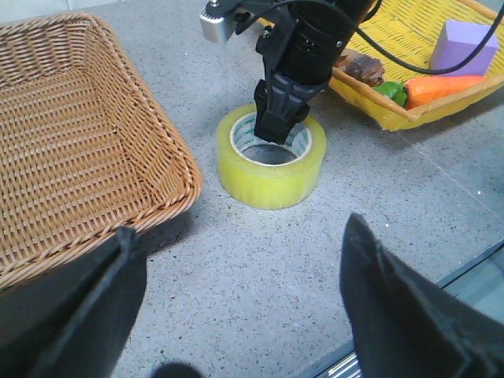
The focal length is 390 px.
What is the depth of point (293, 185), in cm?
36.7
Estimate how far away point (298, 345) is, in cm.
29.9
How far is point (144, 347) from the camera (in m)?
0.293
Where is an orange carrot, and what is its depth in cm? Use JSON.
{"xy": [426, 88], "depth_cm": 44.9}
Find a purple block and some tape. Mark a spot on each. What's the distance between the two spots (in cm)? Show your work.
Purple block: at (459, 38), depth ≈ 48.2 cm
Tape: at (260, 184), depth ≈ 35.9 cm
Gap in the image plane ≈ 30.5 cm
Depth gap = 48.2 − 35.9 = 12.3 cm
Distance = √(gap in the image plane² + depth gap²) = √(30.5² + 12.3²) = 32.9 cm
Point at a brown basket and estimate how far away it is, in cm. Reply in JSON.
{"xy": [95, 161], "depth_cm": 39.6}
